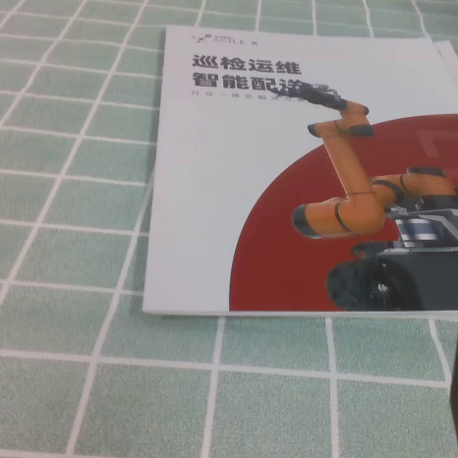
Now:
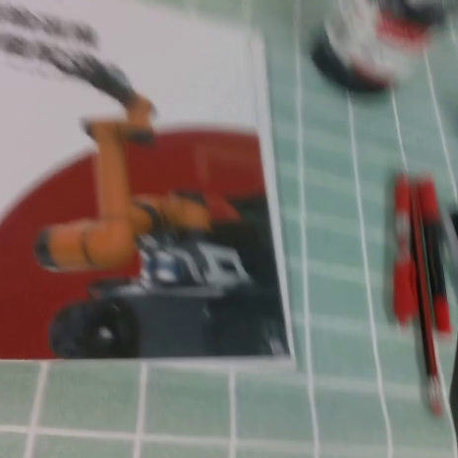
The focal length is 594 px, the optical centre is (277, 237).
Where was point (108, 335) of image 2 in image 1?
[384, 289]
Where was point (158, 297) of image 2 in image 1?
[425, 253]
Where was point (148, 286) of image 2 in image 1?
[411, 246]
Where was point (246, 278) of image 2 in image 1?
out of view
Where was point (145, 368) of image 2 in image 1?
[432, 319]
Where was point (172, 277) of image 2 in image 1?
[432, 237]
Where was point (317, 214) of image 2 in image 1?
out of view
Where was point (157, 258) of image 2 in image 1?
[411, 223]
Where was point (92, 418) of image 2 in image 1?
[392, 367]
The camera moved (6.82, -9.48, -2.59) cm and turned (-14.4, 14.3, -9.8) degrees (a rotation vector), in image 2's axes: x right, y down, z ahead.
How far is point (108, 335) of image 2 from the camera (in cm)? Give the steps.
Match in image 1: (384, 289)
Lens distortion: small
Without the rotation = (384, 289) rotated by (14.4, -14.3, 9.8) degrees = (237, 144)
Disparity in y = 144 - 335 = -191 px
Pixels from centre = 144 - 237 = -93 px
Depth = (focal length × move down - pixels from centre × move ahead) / disparity = (594 × (-9.48) - (-93) × (-2.59)) / (-191) = (-5631.12 - 240.87) / (-191) = -5871.99 / (-191) = 30.7 cm
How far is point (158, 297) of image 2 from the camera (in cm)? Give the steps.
Match in image 1: (425, 253)
Lens distortion: small
Without the rotation = (425, 253) rotated by (14.4, -14.3, 9.8) degrees = (283, 116)
Disparity in y = 116 - 297 = -181 px
Pixels from centre = 116 - 237 = -121 px
Depth = (focal length × move down - pixels from centre × move ahead) / disparity = (594 × (-9.48) - (-121) × (-2.59)) / (-181) = (-5631.12 - 313.39) / (-181) = -5944.51 / (-181) = 32.8 cm
